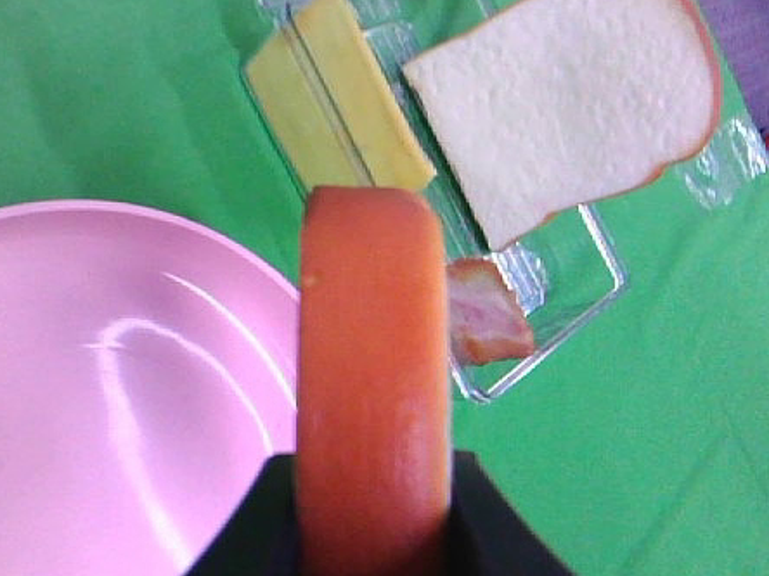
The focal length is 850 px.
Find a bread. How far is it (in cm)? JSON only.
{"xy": [562, 102], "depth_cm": 40.1}
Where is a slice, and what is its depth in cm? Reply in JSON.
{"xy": [373, 466], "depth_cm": 10.0}
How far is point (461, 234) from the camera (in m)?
0.440
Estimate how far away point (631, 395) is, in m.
0.489
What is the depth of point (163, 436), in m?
0.305
